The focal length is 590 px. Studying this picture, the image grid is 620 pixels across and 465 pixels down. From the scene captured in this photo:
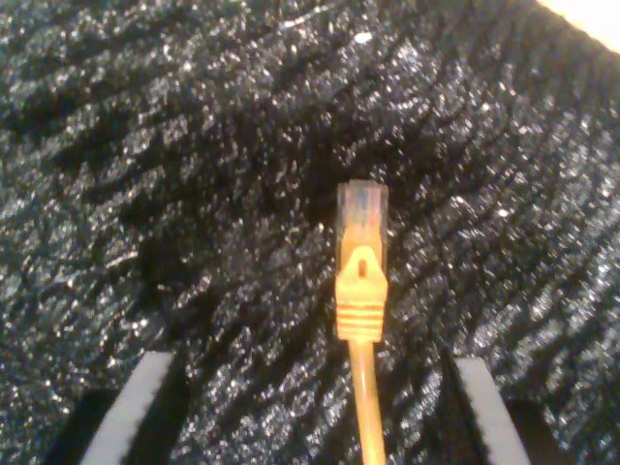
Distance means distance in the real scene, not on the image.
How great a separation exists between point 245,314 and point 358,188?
0.046 meters

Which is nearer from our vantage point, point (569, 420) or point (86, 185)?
point (86, 185)

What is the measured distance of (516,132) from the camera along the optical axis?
151 millimetres

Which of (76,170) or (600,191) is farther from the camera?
(600,191)

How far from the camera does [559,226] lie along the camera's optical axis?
0.159 meters

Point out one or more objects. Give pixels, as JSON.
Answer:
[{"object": "cable", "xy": [360, 292]}]

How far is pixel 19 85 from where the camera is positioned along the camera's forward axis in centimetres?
12.9

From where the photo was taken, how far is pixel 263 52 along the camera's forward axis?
0.136 meters

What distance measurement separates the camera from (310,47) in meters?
0.137

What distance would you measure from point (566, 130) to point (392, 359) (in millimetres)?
76

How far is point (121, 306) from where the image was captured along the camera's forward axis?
0.148m

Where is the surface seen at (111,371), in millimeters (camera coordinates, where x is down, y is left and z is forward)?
(36, 53, 153)

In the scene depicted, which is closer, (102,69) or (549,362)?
(102,69)

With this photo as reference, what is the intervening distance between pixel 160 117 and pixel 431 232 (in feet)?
0.241

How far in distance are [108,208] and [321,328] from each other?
62 millimetres

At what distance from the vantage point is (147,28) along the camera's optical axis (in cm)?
13.0

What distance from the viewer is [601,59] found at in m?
0.150

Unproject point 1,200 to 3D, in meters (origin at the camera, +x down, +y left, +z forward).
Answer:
(-0.007, 0.072, 0.136)
